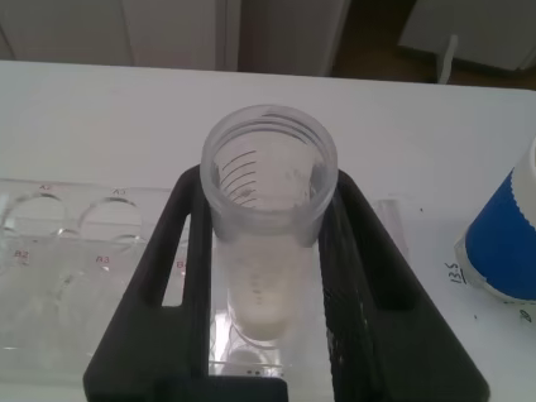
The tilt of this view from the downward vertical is 32°.
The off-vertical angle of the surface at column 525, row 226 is 10°.
